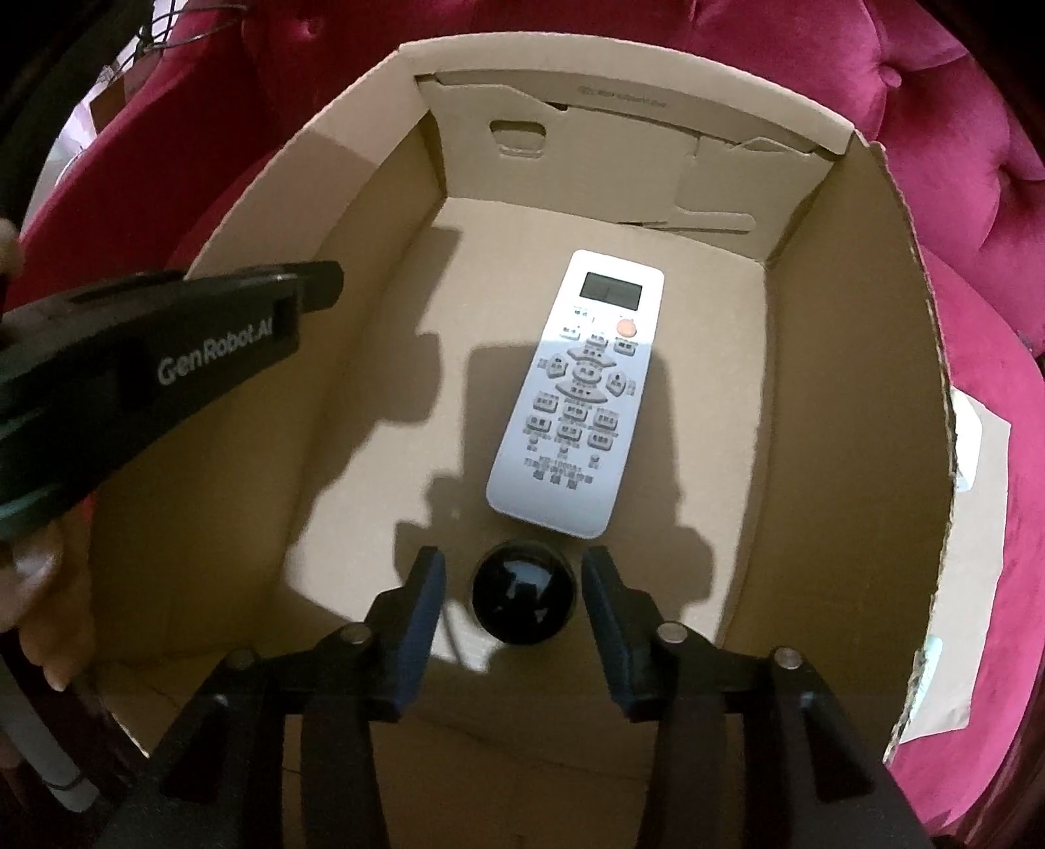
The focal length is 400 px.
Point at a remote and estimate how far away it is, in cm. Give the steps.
Pixel: (560, 458)
Opposite edges: (526, 375), (638, 409)
Span in the image = √((638 - 526)² + (409 - 375)²) = 117 px
Actual span ≈ 4.7 cm
Distance = focal length × actual span / span in the image = 400 × 4.7 / 117 = 16.1 cm
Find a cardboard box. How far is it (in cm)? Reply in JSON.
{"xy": [789, 488], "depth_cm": 13.5}
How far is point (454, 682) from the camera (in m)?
0.155
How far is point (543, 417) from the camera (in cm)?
15.1
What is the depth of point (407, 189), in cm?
17.6
